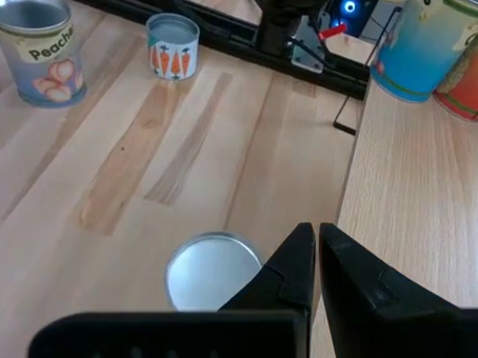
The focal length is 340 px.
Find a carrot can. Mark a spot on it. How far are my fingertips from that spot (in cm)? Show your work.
Where the fingertips would meet: at (323, 244), depth: about 10.9 cm
Carrot can: at (172, 27), depth: about 43.5 cm
Ahead = object depth - fingertip depth = 43.5 - 10.9 = 32.6 cm
Right of the fingertips: about -16.1 cm
Down from the fingertips: about -22.0 cm
Distance = sqrt(ahead^2 + right^2 + down^2) = sqrt(32.6^2 + (-16.1)^2 + (-22.0)^2) = 42.5 cm
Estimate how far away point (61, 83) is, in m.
0.364
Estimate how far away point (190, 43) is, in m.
0.431
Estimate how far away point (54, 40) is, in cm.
32.6
